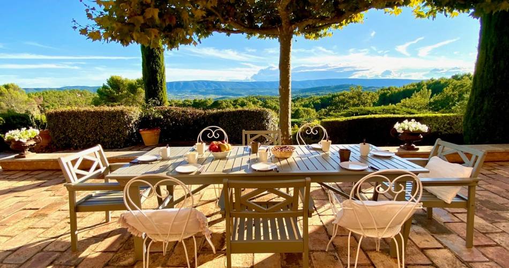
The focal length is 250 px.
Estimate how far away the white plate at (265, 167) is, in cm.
199.7
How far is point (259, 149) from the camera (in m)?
2.73
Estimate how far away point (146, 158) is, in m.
2.31
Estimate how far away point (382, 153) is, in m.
2.37
